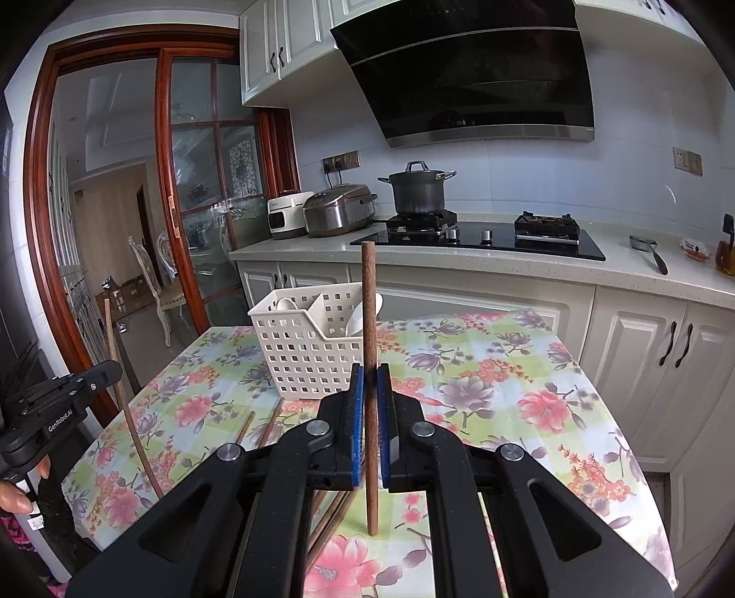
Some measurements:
> How far away from the viewer does the spot at (511, 356) sit in millimetres?
423
> How far away from the viewer does the spot at (350, 117) sit in millimetres?
1291
> How far away from the viewer does the spot at (209, 104) sit in millimetres?
1146
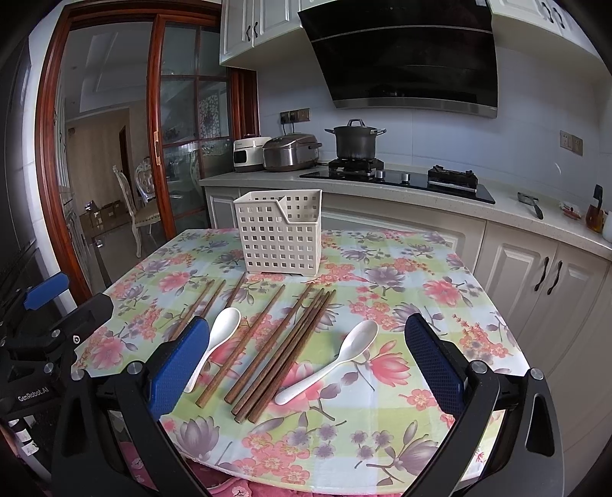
> How far away from the viewer does the spot at (458, 239) sit in millimetres?
661
> How far away from the viewer does the spot at (432, 384) sit in millimetres?
75
> How far away from the viewer does the spot at (373, 288) sit in millimetres?
399
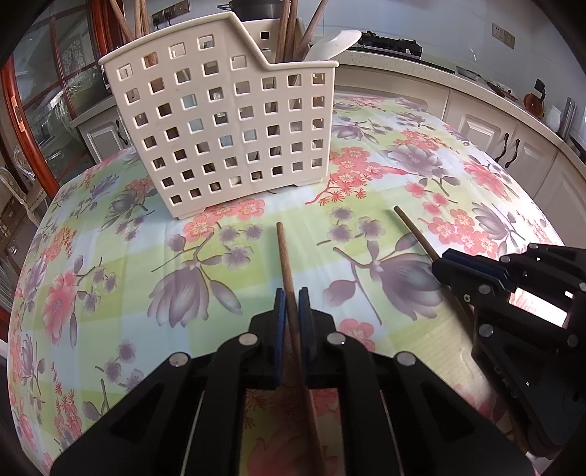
> How far away from the viewer does the spot at (315, 300) sit in millimetres?
133
> How far away from the viewer does the spot at (140, 334) sit in millimetres?
118
> How far away from the viewer does the spot at (189, 121) sit in millimetres?
120
